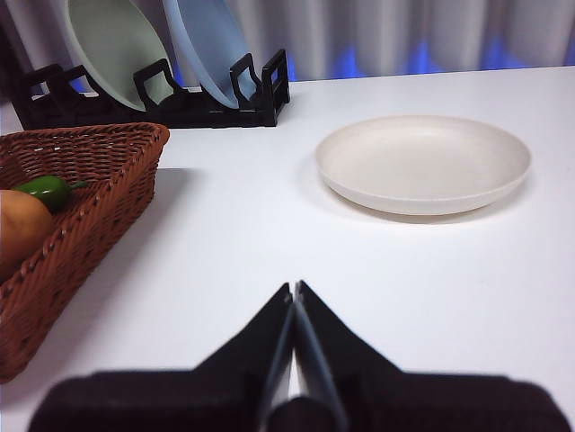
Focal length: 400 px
Say the depth of the white plate seen at (422, 164). Answer in inches. -> 16.6 inches
Say the depth of point (126, 79). Answer in inches. -> 24.1 inches
Say the depth of point (146, 195). Answer in inches. -> 15.5 inches
Say the depth of point (270, 37). Answer in inches. -> 29.6 inches
Say the depth of point (103, 74). Answer in inches. -> 22.1 inches
